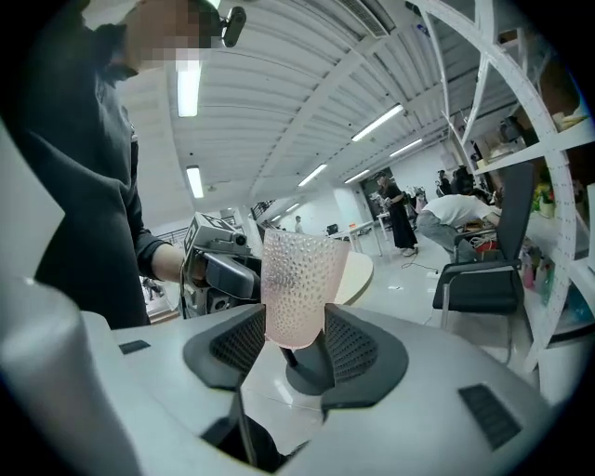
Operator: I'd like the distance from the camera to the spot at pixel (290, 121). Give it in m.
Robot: 2.29m
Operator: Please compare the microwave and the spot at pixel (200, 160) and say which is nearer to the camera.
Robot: no microwave visible
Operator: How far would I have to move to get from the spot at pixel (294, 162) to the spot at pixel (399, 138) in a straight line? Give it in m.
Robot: 4.04m
